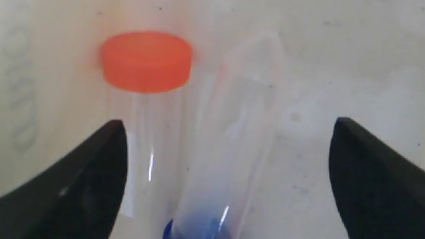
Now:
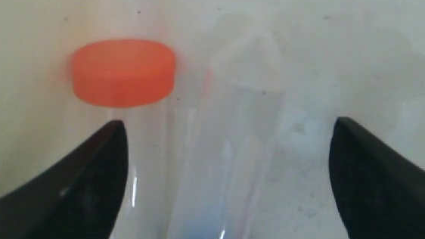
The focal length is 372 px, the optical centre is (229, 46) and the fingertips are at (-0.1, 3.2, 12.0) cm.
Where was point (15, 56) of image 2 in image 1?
[58, 44]
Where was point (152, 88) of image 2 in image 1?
[171, 77]
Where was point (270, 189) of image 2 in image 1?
[269, 169]
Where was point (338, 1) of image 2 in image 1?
[338, 9]
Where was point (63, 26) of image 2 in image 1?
[97, 19]
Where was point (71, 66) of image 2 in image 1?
[102, 54]
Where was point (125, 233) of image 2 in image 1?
[140, 204]
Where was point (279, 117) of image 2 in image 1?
[279, 107]
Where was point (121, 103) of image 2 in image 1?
[143, 89]
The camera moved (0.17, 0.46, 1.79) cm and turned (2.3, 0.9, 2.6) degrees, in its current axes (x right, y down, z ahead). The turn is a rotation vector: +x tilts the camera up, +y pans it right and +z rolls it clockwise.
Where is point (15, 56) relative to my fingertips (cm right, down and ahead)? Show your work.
Same point in image 1: (58, 44)
Lens distortion: small
Without the rotation = (58, 44) rotated by (-2.3, -0.9, -2.6) degrees = (51, 67)
Parallax in x = 51 - 15 = 36 px
Pixels from centre = 51 - 229 = -178 px
Depth = (focal length × move right - pixels from centre × move ahead) / parallax = (372 × 0.17 - (-178) × 1.79) / 36 = (63.24 - (-318.62)) / 36 = 381.86 / 36 = 10.6 cm
Right of the camera = (x - centre x) × depth / focal length = (15 - 229) × 10.6 / 372 = -6.1 cm
Down from the camera = (y - centre y) × depth / focal length = (56 - 46) × 10.6 / 372 = 0.3 cm
From the fingertips = (right, down, depth) - fingertips = (-6.1, 0.3, 10.6) - (-0.1, 3.2, 12.0) = (-6.0, -2.9, -1.4) cm
Between the fingers? no
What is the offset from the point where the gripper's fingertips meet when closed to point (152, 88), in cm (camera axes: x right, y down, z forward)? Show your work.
Same point in image 1: (171, 77)
Lens distortion: small
Without the rotation = (171, 77) rotated by (-2.3, -0.9, -2.6) degrees = (167, 95)
Parallax in x = 167 - 152 = 15 px
Pixels from centre = 167 - 229 = -62 px
Depth = (focal length × move right - pixels from centre × move ahead) / parallax = (372 × 0.17 - (-62) × 1.79) / 15 = (63.24 - (-110.98)) / 15 = 174.22 / 15 = 11.6 cm
Right of the camera = (x - centre x) × depth / focal length = (152 - 229) × 11.6 / 372 = -2.4 cm
Down from the camera = (y - centre y) × depth / focal length = (88 - 46) × 11.6 / 372 = 1.3 cm
From the fingertips = (right, down, depth) - fingertips = (-2.4, 1.3, 11.6) - (-0.1, 3.2, 12.0) = (-2.3, -1.9, -0.4) cm
Between the fingers? no
